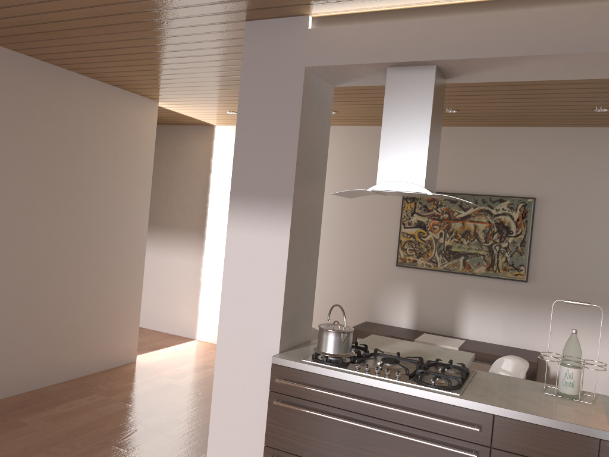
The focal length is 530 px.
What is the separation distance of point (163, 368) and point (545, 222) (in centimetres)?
399

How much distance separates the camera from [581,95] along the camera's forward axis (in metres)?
3.80

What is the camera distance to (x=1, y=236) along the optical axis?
4.04 metres

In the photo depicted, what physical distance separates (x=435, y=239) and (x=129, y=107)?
10.8 ft

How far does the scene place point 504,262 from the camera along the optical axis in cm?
507

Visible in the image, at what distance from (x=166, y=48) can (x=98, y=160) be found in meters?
1.66

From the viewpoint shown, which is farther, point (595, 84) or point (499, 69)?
point (595, 84)

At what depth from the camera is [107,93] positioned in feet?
15.9

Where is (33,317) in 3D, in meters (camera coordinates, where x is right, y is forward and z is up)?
(-2.24, 4.35, -0.73)

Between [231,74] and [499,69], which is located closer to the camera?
[499,69]

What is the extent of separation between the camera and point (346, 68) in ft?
8.99

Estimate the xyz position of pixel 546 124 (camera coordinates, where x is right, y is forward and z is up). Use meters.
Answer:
(2.21, 4.83, 0.96)

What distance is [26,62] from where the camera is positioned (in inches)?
161

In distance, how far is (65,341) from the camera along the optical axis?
15.3 feet

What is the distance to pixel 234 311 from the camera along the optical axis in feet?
9.63

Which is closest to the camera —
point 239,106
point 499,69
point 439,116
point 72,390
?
point 499,69

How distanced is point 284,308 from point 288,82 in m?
1.21

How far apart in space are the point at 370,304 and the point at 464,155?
1832 millimetres

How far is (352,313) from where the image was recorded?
5745 millimetres

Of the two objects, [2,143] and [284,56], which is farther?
[2,143]

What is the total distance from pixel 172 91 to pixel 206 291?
105 inches

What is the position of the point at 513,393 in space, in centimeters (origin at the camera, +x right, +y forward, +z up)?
(98, 248, -77)

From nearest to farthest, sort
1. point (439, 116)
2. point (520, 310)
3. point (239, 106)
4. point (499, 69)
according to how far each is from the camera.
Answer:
point (499, 69) → point (439, 116) → point (239, 106) → point (520, 310)
